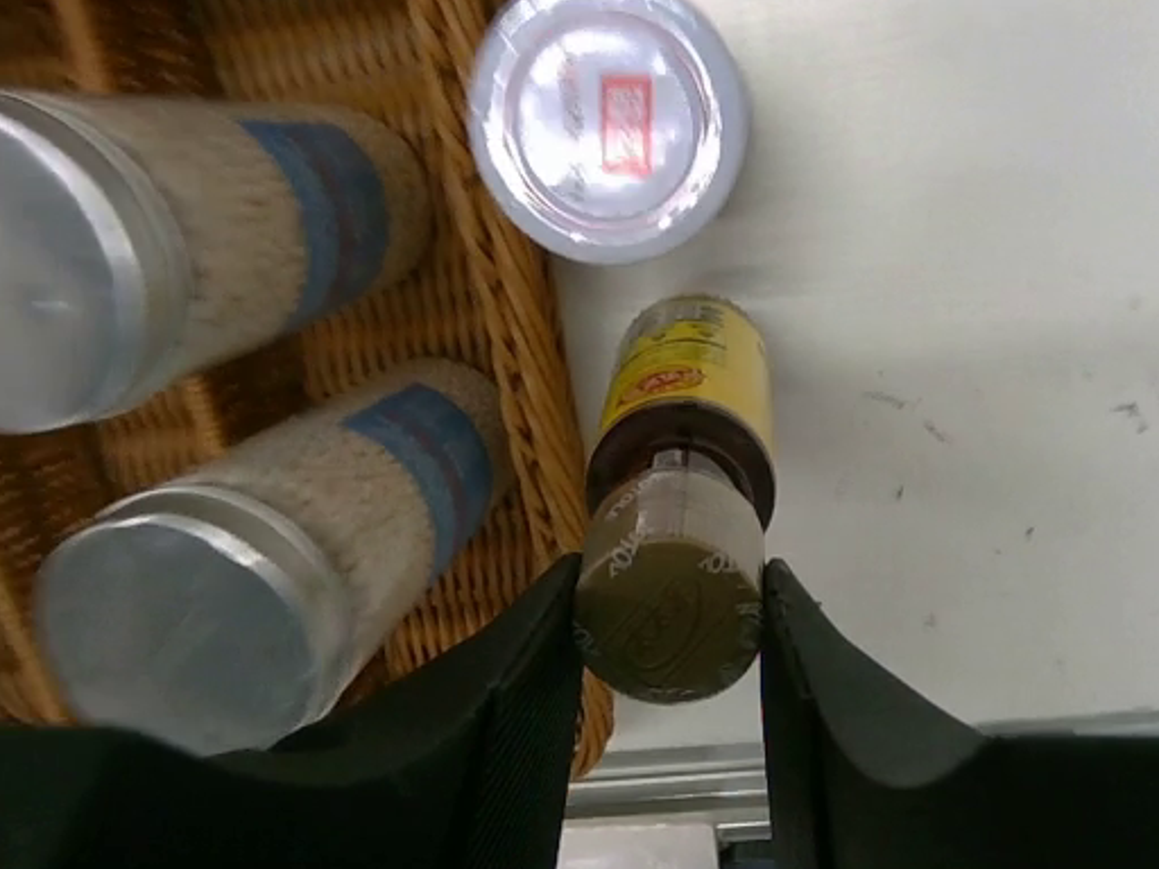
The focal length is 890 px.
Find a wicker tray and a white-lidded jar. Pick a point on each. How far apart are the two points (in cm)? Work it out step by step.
Wicker tray: pixel (352, 12), depth ≈ 26.8 cm
White-lidded jar: pixel (607, 96), depth ≈ 19.2 cm
Offset across the image ≈ 10.5 cm
Depth offset = 26.8 - 19.2 = 7.6 cm
Straight-line distance = sqrt(offset across the image^2 + depth offset^2) = sqrt(10.5^2 + 7.6^2) = 13.0 cm
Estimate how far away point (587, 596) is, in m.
0.133
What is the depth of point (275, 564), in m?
0.168
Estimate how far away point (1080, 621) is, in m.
0.342
